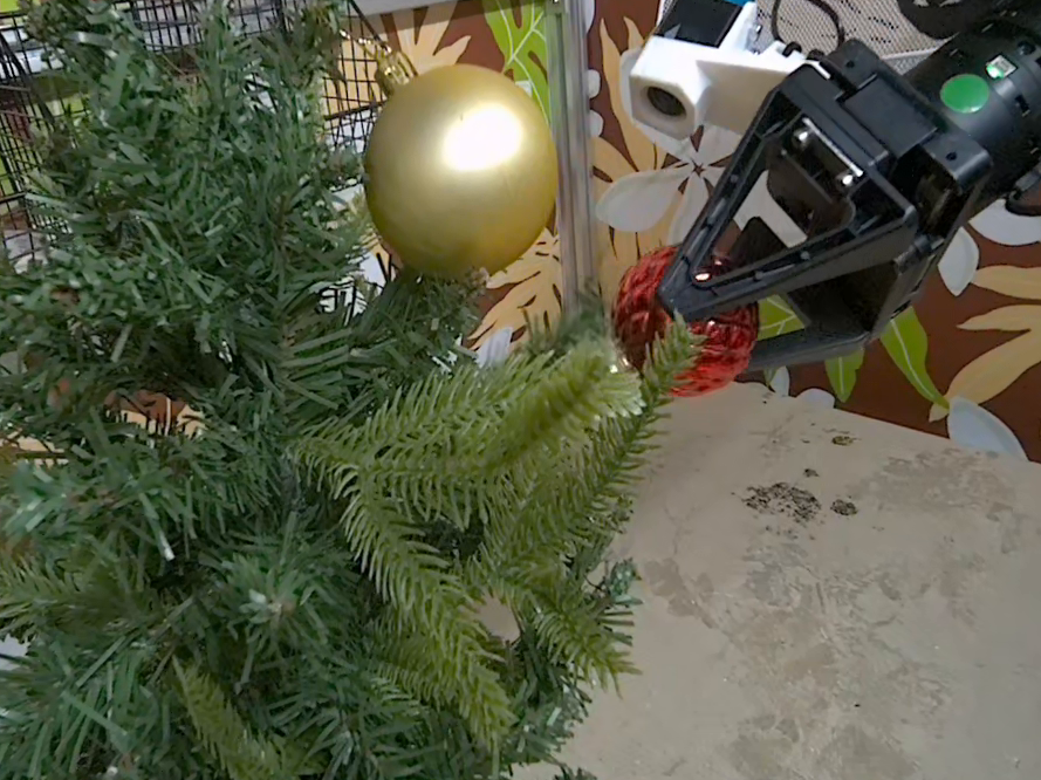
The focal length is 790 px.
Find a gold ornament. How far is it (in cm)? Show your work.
Position in the image: (463, 175)
Edge pixels: (366, 172), (557, 166)
Apparent size = √((557 - 366)² + (172 - 166)²) = 191 px
Real size ≈ 5.4 cm
Distance from the camera = focal length × real size / apparent size = 790 × 5.4 / 191 = 22.3 cm
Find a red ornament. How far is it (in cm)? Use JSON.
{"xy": [728, 335], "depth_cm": 29.3}
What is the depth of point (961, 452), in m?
0.65
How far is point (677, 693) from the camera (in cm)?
48.4
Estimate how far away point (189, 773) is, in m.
0.19
